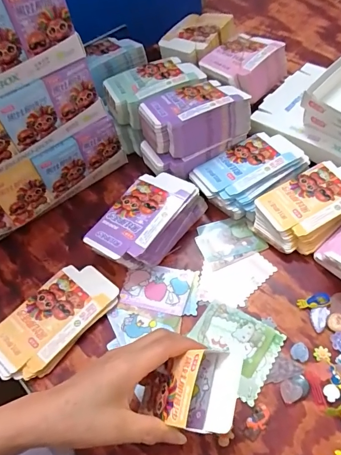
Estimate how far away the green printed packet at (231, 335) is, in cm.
42.8
